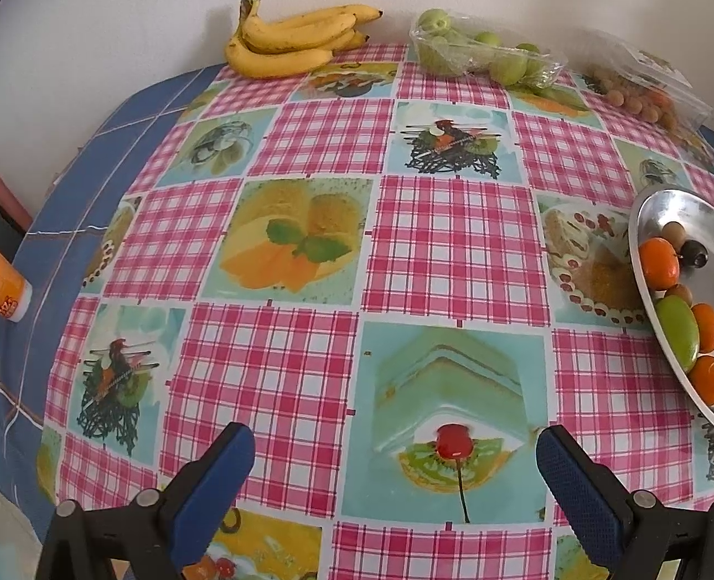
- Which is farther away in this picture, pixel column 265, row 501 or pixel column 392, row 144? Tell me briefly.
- The farther one is pixel column 392, row 144.
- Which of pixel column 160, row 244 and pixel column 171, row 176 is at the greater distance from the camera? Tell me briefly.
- Pixel column 171, row 176 is more distant.
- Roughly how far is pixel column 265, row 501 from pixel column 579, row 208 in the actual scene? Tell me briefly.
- 31.1cm
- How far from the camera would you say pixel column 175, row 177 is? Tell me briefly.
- Approximately 31.2cm.
